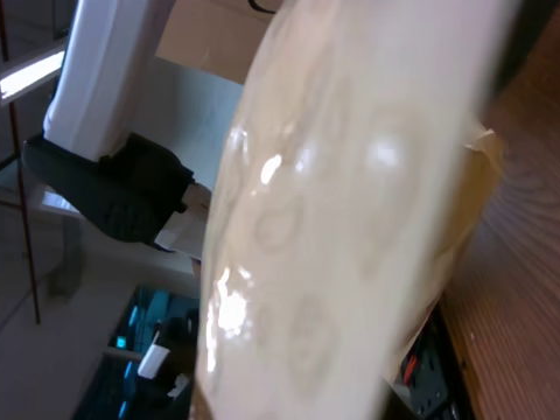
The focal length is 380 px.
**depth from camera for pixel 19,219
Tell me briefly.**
322.3cm, roughly.

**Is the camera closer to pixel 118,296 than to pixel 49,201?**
no

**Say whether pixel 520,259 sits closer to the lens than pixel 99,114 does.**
no

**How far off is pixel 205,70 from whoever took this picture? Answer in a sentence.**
I'd say 83.3cm.

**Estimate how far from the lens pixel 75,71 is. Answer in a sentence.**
I'd estimate 29.9cm.

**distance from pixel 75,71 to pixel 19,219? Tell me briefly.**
Looks like 354.5cm.

